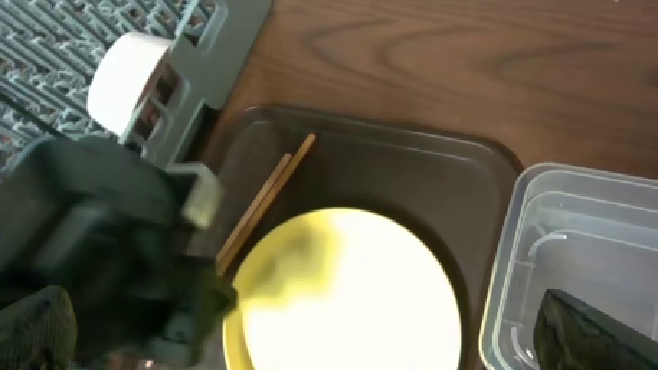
What distance separates the point at (226,212) from the camera? Measure in mm. Format: JSON
=> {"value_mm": 465}
Quick one: depth of the point at (235,208)? Measure in mm. Format: JSON
=> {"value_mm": 464}
which is deeper the point at (375,360) or the point at (128,7)
Format: JSON
=> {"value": "point at (128,7)"}
From this vantage point, how far off is the point at (245,344)? Measure in mm. Format: JSON
=> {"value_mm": 412}
